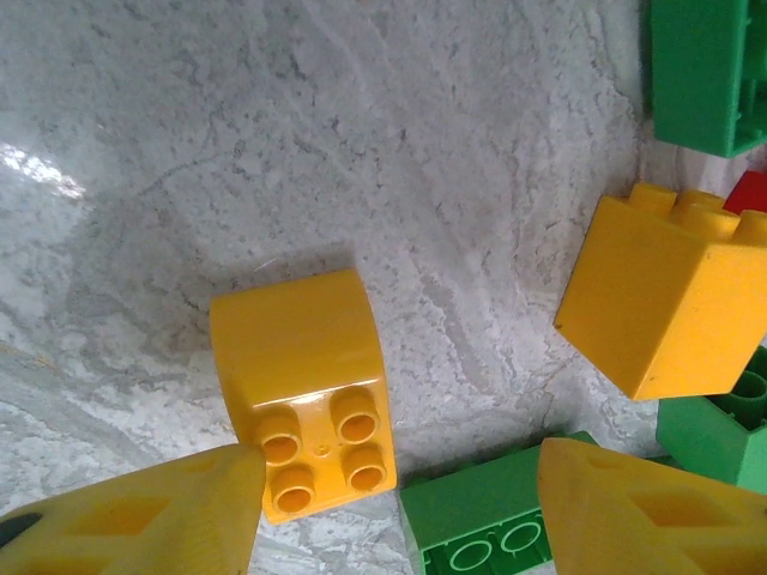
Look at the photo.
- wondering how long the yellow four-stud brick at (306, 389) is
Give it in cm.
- Approximately 5.3cm.
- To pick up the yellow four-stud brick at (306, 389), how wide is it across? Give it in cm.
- Approximately 3.1cm.
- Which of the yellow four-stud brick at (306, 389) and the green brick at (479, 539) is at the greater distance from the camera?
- The green brick.
